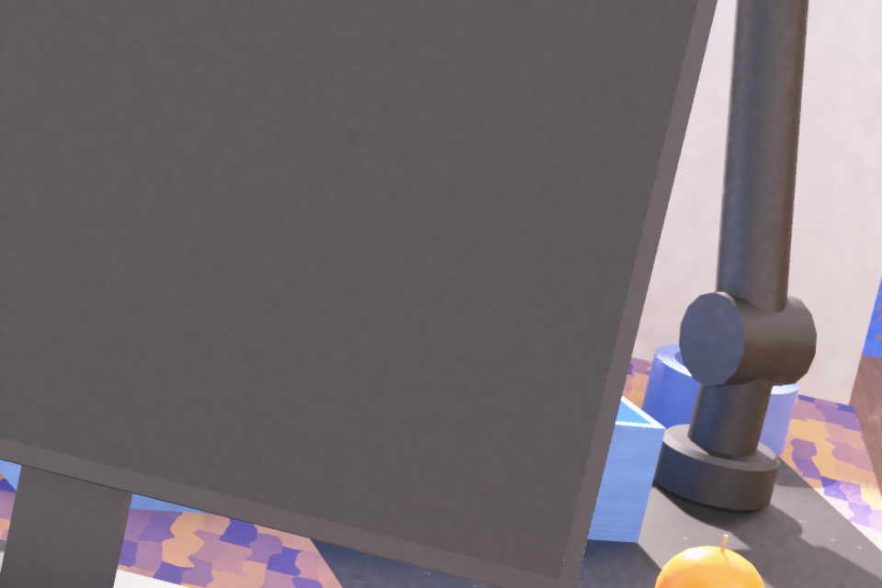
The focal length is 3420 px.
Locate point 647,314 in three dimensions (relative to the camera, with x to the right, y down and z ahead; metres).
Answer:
(0.160, 0.016, 2.655)

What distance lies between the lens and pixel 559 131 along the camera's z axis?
65.20 inches

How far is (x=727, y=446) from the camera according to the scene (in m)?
2.22

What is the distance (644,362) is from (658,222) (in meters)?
0.89

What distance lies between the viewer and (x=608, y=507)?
2.09 meters

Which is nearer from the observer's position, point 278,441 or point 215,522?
point 278,441

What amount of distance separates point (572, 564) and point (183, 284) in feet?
0.78

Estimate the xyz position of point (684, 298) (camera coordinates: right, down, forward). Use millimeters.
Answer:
(189, 3, 2651)

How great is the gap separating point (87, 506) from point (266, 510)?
0.10 m

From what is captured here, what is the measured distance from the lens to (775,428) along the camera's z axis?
2357 millimetres

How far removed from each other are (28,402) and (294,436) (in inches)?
5.37

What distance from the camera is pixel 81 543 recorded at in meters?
1.74

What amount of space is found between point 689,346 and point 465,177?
1.892 ft

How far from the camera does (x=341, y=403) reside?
1700 mm

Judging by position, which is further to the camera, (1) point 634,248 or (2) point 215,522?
(2) point 215,522

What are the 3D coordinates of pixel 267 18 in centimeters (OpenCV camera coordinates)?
(-8.4, -13.4, 166.3)

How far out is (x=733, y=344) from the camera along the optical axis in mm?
2186

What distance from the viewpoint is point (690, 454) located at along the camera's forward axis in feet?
7.25

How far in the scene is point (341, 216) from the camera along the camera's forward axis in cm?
167.9

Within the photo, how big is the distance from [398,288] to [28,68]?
212 mm
